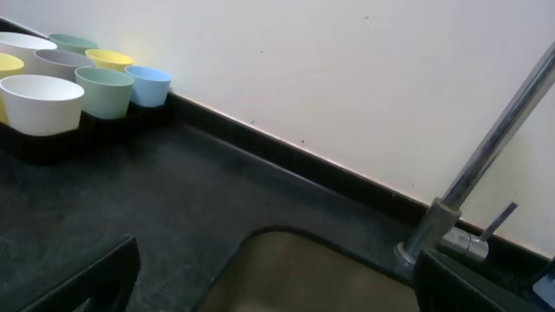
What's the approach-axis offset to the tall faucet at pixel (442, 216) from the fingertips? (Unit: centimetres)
23.3 centimetres forward.

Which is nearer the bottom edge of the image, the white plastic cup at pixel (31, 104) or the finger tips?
The finger tips are nearer the bottom of the image than the white plastic cup at pixel (31, 104).

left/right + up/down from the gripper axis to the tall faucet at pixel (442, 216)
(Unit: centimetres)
It's 21.9 centimetres right and 17.2 centimetres down in the gripper's frame.

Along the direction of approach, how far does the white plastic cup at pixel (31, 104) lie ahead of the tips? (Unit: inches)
Around 8.9 inches to go.

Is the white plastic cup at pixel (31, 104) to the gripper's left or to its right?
Hmm, left.

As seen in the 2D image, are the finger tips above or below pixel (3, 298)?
In the 2D image, the finger tips are above pixel (3, 298).

